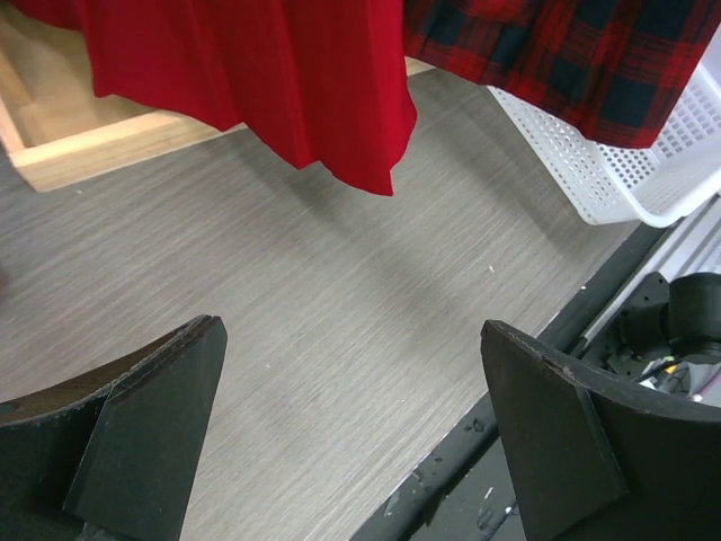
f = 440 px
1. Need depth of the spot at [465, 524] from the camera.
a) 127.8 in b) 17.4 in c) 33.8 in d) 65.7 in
b)
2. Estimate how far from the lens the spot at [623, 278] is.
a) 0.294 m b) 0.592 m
b)
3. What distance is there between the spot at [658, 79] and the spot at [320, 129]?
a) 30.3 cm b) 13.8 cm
a)
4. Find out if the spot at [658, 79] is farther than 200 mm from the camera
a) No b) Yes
b)
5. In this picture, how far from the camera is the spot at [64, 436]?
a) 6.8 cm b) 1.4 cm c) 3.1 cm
a)
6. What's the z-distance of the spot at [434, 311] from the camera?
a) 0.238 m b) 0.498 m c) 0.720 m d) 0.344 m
b)
